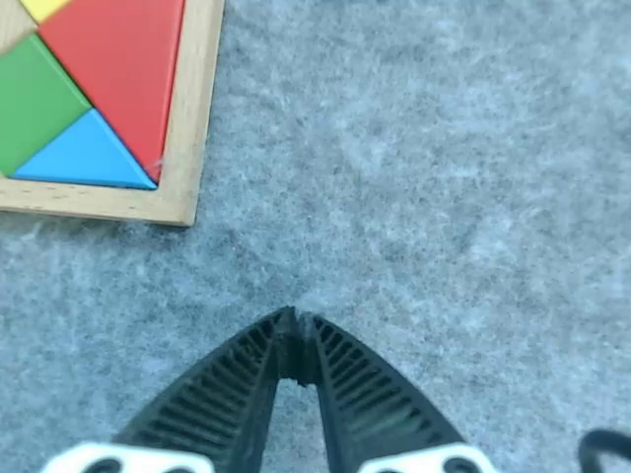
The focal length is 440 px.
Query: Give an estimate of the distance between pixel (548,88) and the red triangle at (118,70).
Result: 13.4 centimeters
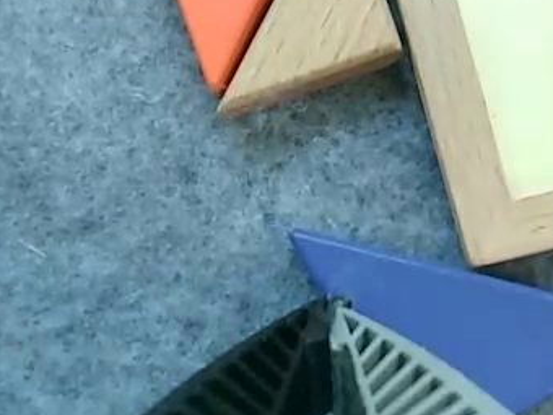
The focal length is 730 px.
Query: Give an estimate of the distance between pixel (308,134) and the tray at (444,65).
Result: 2.8 centimeters
